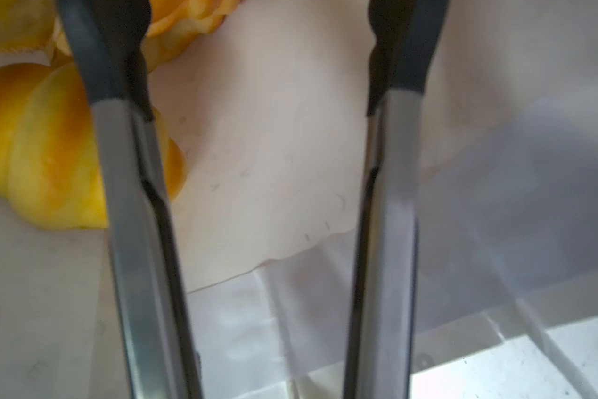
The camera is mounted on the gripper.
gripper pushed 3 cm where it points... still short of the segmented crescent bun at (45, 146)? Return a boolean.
true
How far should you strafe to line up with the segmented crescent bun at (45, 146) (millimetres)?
97 mm left
